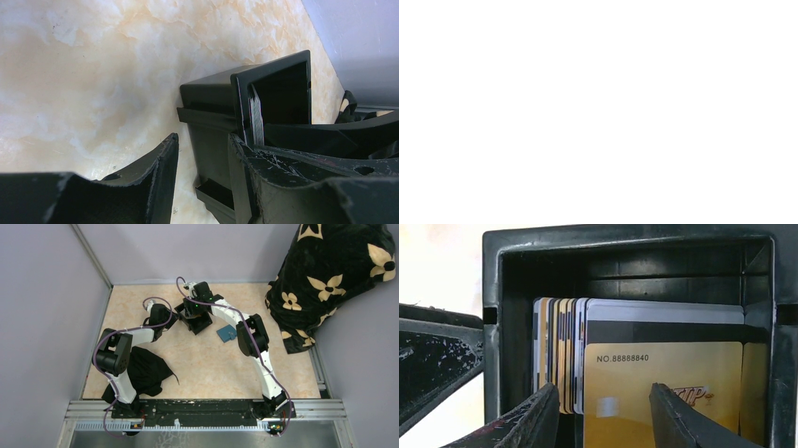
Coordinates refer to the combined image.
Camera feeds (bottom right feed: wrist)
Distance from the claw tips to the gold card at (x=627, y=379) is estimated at 1.2cm.
